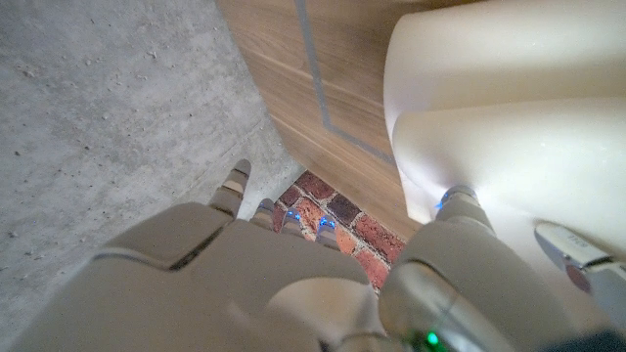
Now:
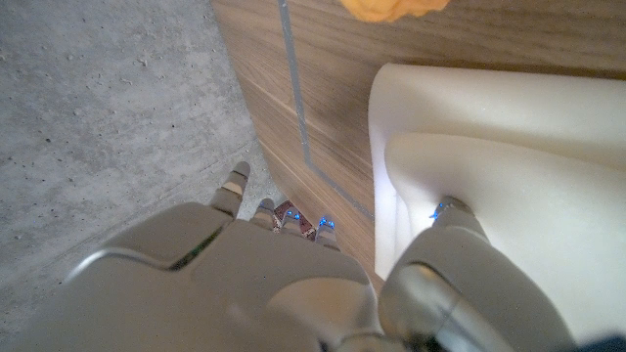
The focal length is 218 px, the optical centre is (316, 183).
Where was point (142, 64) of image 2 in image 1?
[152, 56]
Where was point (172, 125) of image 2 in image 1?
[190, 114]
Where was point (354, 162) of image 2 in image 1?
[377, 113]
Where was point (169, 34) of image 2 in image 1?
[171, 20]
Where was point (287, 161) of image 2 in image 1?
[303, 130]
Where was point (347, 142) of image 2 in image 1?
[370, 93]
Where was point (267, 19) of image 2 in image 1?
out of view
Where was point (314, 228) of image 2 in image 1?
[337, 191]
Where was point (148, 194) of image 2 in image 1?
[180, 185]
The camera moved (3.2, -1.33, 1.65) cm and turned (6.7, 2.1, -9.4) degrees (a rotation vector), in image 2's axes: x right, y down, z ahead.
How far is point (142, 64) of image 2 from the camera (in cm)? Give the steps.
Same point in image 1: (152, 56)
Lens distortion: small, but non-square pixels can throw off triangulation
Depth ≈ 35.2 cm
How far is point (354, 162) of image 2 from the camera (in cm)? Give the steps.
Same point in image 1: (377, 113)
Lens distortion: small
Corrected for the turn = (377, 113) rotated by (-6.7, -2.1, 9.4) degrees = (375, 150)
Disparity in x = 375 − 354 = 21 px
Pixels from centre = 375 − 316 = 59 px
Depth = (focal length × move right − pixels from centre × move ahead) / disparity = (218 × 3.2 − 59 × 1.65) / 21 = (697.6 − 97.35) / 21 = 600.25 / 21 = 28.6 cm
